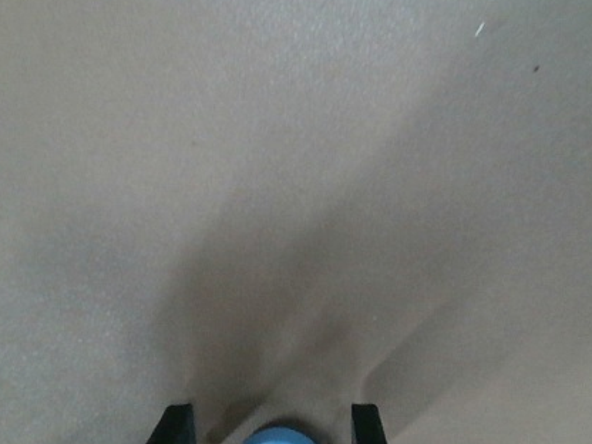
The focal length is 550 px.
**Question:** I need to know if the surface at (x=81, y=16) is closer than 10 cm to the camera.
**Answer:** nope

**Question:** How far does the camera sit from the surface at (x=336, y=13)? Measure in cm.
**Answer:** The range from the camera to the surface at (x=336, y=13) is 14.5 cm.

**Question:** Tell me the distance from the viewpoint to the surface at (x=281, y=41). Measure in cm.
**Answer:** The scene depth at the surface at (x=281, y=41) is 14.6 cm.

**Question:** In this picture, how far from the camera is the surface at (x=383, y=127)? Measure in cm.
**Answer:** From the viewpoint of this photo, the surface at (x=383, y=127) is 14.9 cm away.

